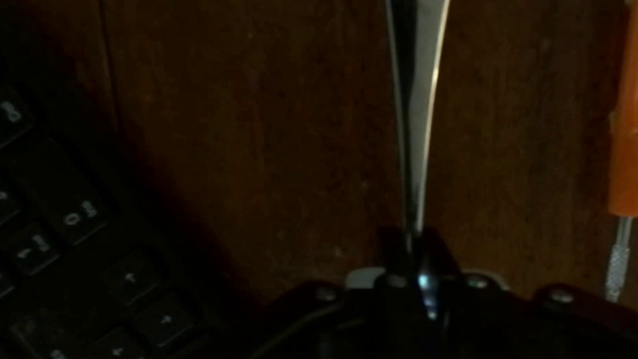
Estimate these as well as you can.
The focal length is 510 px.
closer one (the point at (332, 111), the handle located at (420, 80))	the handle located at (420, 80)
the point at (550, 340) / the handle located at (420, 80) distance	6.4 cm
the point at (219, 322) range from camera	18.0 cm
distance camera to the point at (374, 181)	18.7 cm
the point at (374, 181) / the point at (332, 111) distance	3.0 cm
